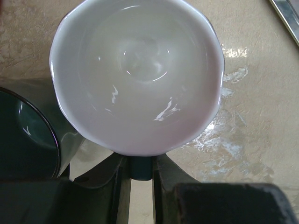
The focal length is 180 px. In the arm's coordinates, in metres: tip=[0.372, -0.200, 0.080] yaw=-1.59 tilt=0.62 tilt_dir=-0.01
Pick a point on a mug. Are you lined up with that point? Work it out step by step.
Mug: pixel (135, 74)
Where the gripper would land, going straight down: (142, 143)
Gap right in the picture ≈ -0.003 m
Gap up in the picture ≈ 0.055 m
Picture right, in the arm's axes = (cos(yaw), sin(yaw)) = (cos(-1.59), sin(-1.59)) = (-0.019, -1.000)
Picture up, in the arm's axes = (-sin(yaw), cos(yaw)) = (1.000, -0.019)
Move = gap right × picture right + gap up × picture up = -0.003 × (-0.019, -1.000) + 0.055 × (1.000, -0.019) = (0.055, 0.002) m
New position = tip + move = (0.372, -0.200) + (0.055, 0.002) = (0.427, -0.198) m
Distance to move = √(0.055² + 0.002²) = 0.055 m
Lined up (within 0.02 m)? 0.055 ≥ 0.02, so no
